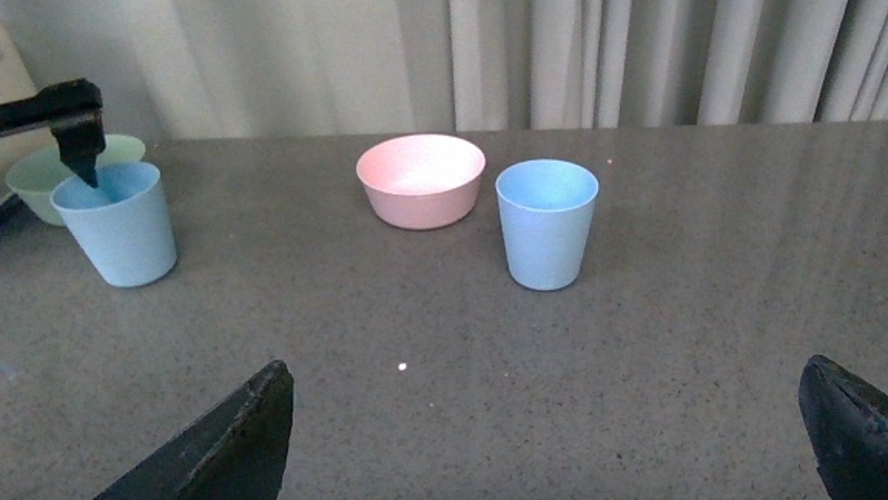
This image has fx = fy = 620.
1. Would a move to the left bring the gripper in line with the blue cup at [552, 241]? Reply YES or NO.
NO
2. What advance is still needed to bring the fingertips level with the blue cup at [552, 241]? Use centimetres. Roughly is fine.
32
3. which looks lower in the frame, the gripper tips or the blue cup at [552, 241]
the gripper tips
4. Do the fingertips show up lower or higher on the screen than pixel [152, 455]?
higher
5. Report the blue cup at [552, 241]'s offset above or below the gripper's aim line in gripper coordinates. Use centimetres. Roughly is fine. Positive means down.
16
